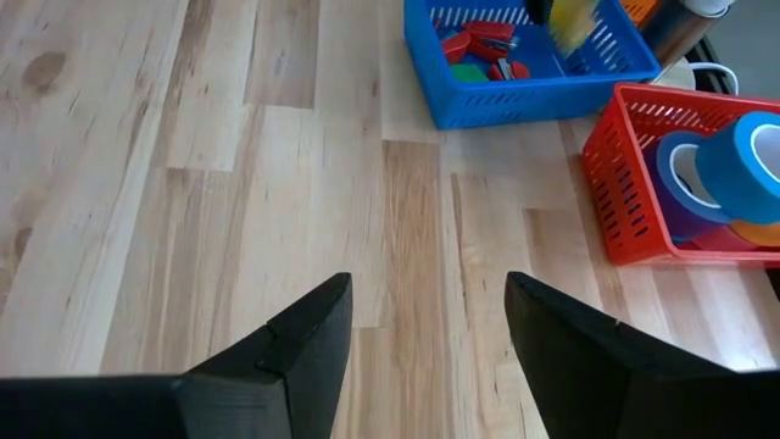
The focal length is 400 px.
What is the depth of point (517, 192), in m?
0.26
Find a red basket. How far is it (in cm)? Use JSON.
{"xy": [651, 110], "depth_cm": 25.9}
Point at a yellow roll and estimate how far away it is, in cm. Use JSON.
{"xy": [762, 235], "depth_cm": 24.0}
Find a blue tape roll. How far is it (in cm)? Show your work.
Position in the image: (737, 162)
Endpoints: (737, 120), (737, 218)
Apparent size = 218 - 120 = 98 px
Actual size ≈ 5.5 cm
Depth = focal length × actual size / apparent size = 400 × 5.5 / 98 = 22.4 cm
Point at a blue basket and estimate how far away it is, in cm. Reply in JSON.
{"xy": [567, 89], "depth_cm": 24.9}
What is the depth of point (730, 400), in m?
0.04
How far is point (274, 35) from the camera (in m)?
0.27
